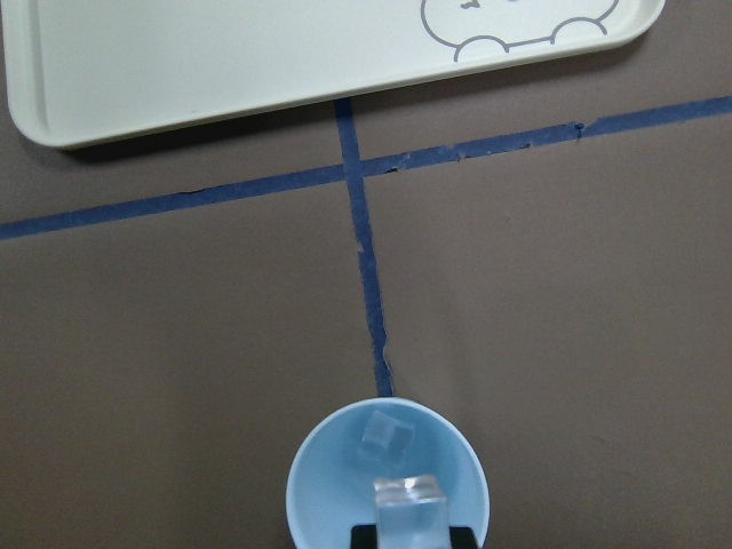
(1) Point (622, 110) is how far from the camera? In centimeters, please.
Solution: 29.0 cm
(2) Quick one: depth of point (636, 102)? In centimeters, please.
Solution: 29.0 cm
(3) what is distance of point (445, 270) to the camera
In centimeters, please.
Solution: 29.0 cm
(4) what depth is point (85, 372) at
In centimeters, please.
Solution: 30.2 cm
